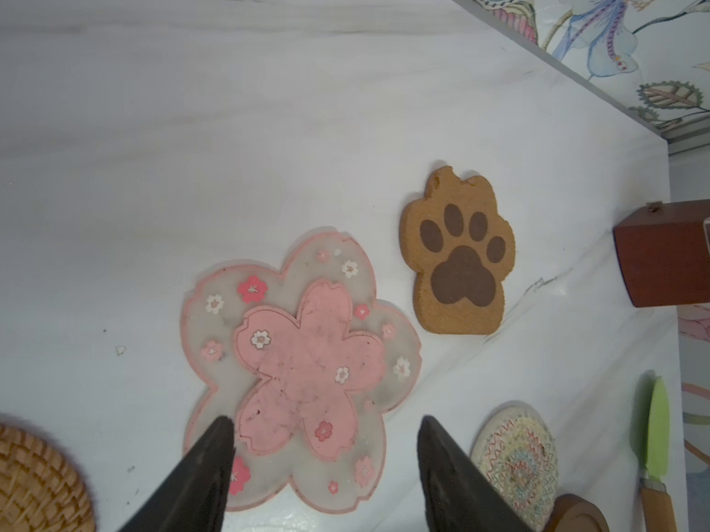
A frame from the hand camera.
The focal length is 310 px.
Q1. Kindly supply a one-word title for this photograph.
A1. Coasters

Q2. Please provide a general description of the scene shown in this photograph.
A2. The photograph shows a pale, marbled surface viewed from above, with several decorative flat items laid upon it, including pink flower shapes and a brown paw shape. A woven item, a round speckled piece, a reddish-brown box and a utensil with a green blade lie nearer the edges. Two dark gripper fingers extend into view from the bottom.

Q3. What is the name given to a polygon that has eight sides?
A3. An octagon

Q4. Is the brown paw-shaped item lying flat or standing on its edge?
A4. The brown paw-shaped item is lying flat.

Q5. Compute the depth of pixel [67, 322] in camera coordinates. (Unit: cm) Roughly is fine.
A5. I'd estimate 13 cm.

